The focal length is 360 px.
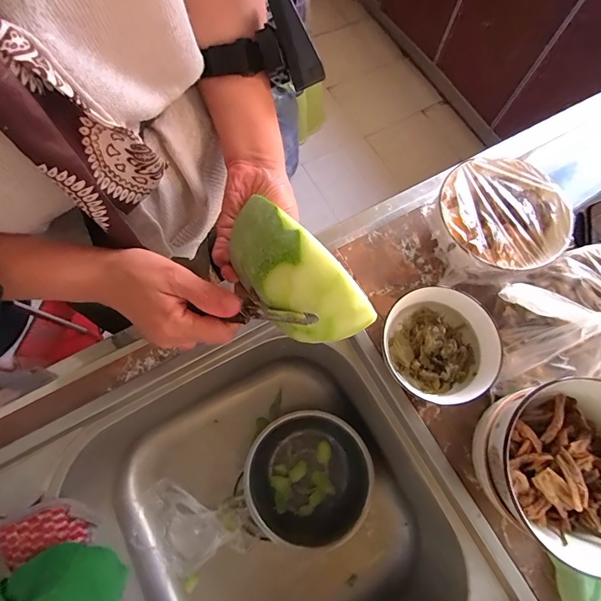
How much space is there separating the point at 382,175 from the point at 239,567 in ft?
4.625

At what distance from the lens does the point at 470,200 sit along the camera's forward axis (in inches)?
15.98

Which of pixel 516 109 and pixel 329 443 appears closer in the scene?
pixel 329 443

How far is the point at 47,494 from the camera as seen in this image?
14.93 inches

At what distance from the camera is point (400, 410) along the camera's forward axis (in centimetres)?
40.8

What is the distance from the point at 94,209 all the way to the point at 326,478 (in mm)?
501

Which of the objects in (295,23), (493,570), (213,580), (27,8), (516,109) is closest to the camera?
(27,8)

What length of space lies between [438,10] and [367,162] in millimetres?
578

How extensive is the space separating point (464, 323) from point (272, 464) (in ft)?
1.179

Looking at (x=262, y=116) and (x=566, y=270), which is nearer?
(x=262, y=116)

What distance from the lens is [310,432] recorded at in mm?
570

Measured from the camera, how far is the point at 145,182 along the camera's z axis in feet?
0.856

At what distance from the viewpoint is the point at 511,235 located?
0.400 meters

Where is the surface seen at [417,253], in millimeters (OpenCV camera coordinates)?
(156, -62, 471)

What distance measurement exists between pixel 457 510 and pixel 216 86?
489mm

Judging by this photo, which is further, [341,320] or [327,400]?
[327,400]

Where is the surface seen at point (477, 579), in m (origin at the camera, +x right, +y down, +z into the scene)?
(0.186, 0.293, 0.373)

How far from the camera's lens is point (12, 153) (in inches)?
7.57

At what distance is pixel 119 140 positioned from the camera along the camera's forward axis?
22.4 cm

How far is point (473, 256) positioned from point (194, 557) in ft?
1.797

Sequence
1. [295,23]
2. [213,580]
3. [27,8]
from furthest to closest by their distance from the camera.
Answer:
[213,580]
[295,23]
[27,8]

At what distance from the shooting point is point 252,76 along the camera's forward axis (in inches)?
11.99

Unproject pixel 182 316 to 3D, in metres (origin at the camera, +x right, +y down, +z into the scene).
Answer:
(-0.089, 0.012, 0.267)
